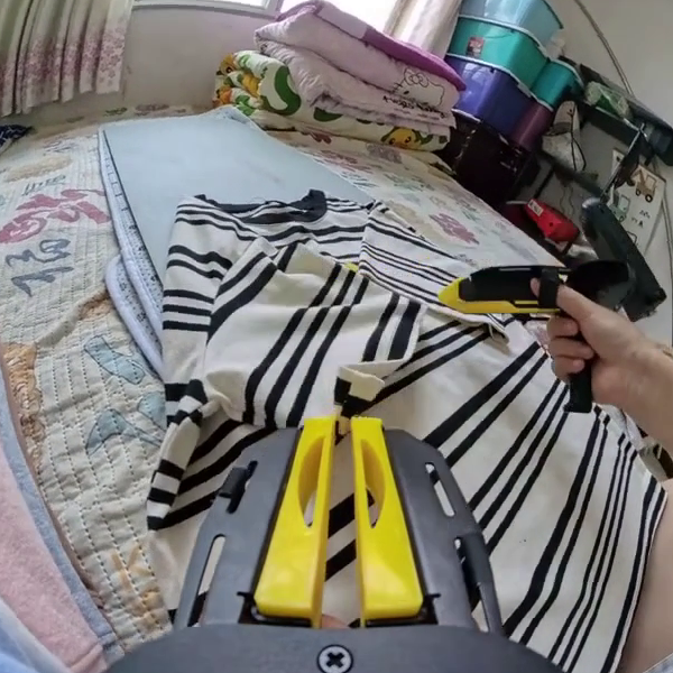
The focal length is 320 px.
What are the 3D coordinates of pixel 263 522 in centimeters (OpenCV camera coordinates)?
(-1.9, 4.6, 6.9)

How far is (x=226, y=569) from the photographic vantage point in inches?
2.20

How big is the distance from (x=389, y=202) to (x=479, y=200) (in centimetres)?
89.9

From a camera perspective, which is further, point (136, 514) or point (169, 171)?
point (169, 171)

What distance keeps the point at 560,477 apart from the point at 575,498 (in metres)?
0.035

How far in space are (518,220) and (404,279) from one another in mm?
2062

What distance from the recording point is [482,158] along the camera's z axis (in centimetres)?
177.3

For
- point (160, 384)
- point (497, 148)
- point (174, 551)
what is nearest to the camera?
point (174, 551)

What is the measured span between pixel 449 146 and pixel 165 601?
215.6cm

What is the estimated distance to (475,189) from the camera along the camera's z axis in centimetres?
191.4

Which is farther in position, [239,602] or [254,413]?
[254,413]

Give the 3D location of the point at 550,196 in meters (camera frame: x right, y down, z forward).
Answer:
(1.652, -1.207, 2.097)

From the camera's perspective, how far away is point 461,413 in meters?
0.306

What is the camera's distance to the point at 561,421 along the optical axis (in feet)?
1.195

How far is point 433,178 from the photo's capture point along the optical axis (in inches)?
51.04

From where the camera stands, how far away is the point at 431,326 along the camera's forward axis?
1.300ft

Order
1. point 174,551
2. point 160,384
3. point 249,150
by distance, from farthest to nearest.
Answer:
point 249,150 > point 160,384 > point 174,551

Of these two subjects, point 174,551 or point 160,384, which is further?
point 160,384

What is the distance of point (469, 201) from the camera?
1.242 m

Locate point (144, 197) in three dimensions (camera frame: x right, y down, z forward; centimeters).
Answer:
(-30.9, -24.3, 44.9)

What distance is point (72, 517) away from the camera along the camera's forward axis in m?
0.149

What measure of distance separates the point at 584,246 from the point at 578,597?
2.349 metres

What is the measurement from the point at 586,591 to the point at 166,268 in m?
0.570
